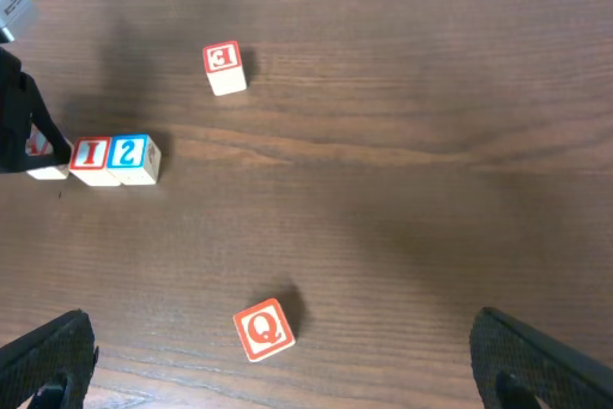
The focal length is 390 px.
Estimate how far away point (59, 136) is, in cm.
29.3
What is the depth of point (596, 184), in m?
0.287
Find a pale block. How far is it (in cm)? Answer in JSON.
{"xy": [92, 146], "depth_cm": 30.3}
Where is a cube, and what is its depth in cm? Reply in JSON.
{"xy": [134, 152], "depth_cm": 29.8}
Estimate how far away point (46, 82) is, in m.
0.374
